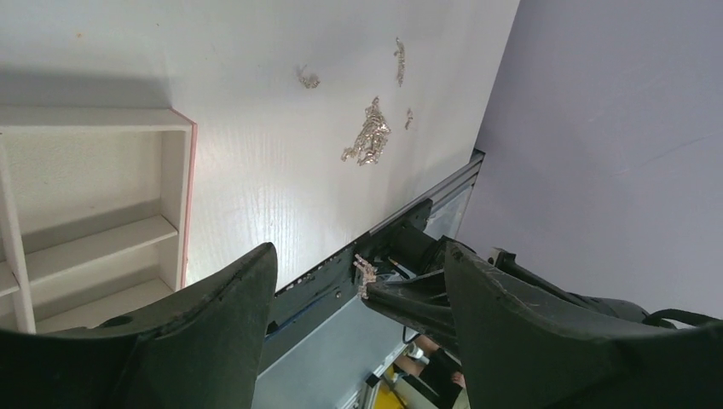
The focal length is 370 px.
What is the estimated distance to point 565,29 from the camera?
0.59 meters

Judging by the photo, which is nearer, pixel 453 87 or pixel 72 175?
pixel 72 175

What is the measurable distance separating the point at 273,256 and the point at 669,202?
2.312ft

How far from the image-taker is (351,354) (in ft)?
2.29

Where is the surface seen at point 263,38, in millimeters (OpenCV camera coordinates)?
(-70, -117, 255)

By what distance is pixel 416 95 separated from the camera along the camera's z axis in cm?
45.2

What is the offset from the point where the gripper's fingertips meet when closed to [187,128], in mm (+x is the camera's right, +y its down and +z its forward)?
(-101, -63, 61)

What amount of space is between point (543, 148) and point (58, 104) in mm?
710

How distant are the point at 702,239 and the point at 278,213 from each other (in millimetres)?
674

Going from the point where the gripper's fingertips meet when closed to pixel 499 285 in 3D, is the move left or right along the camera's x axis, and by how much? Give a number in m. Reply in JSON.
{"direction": "right", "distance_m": 0.037}

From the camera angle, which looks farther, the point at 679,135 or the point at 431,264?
the point at 679,135

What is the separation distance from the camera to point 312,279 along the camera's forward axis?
1.498 ft

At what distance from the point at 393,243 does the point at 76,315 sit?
40.3 centimetres

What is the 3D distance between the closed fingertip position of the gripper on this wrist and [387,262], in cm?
43.3

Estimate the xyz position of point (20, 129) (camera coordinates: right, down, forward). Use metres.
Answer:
(-0.146, -0.033, 0.154)

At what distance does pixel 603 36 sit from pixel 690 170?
248 mm

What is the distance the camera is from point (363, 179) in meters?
0.45

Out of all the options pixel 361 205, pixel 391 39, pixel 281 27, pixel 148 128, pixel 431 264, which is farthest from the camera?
pixel 431 264

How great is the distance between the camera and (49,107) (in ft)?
0.59

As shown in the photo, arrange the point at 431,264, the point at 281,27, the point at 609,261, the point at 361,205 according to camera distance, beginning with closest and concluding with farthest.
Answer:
the point at 281,27, the point at 361,205, the point at 431,264, the point at 609,261

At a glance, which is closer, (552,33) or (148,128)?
(148,128)

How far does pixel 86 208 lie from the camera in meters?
0.21

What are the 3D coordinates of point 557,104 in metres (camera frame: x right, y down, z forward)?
(0.342, -0.180, 0.643)

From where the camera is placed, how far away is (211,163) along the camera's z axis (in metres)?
0.27

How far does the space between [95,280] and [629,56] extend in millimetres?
717

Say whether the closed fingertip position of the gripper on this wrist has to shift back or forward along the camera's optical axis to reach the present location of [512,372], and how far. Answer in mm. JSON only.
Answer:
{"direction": "back", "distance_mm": 70}

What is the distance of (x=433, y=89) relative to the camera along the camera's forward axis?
0.48 m
